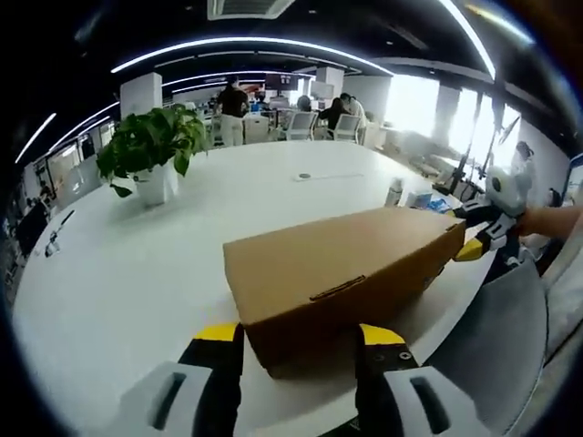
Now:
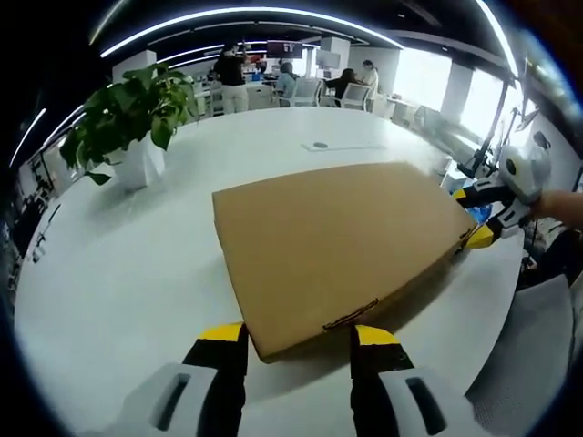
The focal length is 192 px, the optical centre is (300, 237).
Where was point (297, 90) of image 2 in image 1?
[293, 123]
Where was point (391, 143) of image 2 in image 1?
[370, 171]
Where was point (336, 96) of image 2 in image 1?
[329, 127]
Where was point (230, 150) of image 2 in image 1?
[234, 179]
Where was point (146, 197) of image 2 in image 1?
[166, 211]
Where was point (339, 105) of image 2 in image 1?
[332, 135]
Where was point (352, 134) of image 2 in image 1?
[335, 165]
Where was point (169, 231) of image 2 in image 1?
[189, 236]
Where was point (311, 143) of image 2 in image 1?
[299, 174]
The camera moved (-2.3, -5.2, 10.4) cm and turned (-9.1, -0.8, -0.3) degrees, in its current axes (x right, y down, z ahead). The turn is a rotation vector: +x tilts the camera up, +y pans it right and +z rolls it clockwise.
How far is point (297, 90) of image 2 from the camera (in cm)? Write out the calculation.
Match in image 1: (293, 123)
Lens distortion: too large to triangulate
Depth by eye ≈ 193.8 cm
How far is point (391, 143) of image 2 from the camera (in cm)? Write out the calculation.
Match in image 1: (370, 171)
Lens distortion: too large to triangulate
Depth by eye ≈ 58.6 cm
